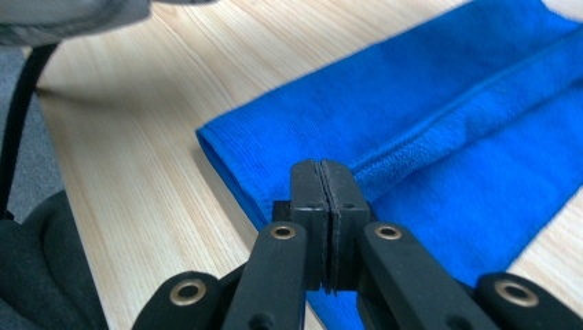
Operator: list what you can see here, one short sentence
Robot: A blue towel on a table, black gripper fingers, a blurry grey object, a black cable, some dark fabric and a bit of grey floor.
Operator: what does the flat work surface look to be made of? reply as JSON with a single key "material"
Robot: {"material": "light wood or wood-look laminate"}
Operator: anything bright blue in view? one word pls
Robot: Yes
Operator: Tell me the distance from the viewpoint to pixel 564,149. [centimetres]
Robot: 18.0
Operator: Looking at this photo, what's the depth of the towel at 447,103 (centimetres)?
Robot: 19.2
